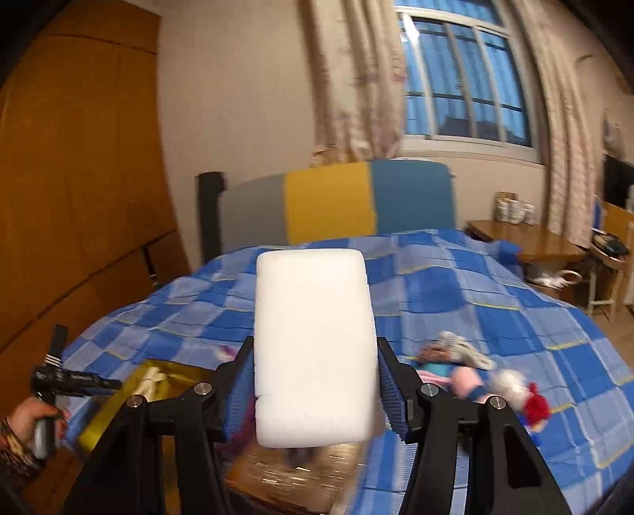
point <235, 127> camera range = 116.9 cm
point <262, 111> camera range = 111.2 cm
point <112, 217> camera range = 93.3 cm
point <418, 177> camera range = 94.0 cm
point <508, 190> camera range = 105.2 cm
point <401, 262> camera range = 72.8 cm
Euclidean point <262, 111>–point <418, 177> = 90.9 cm
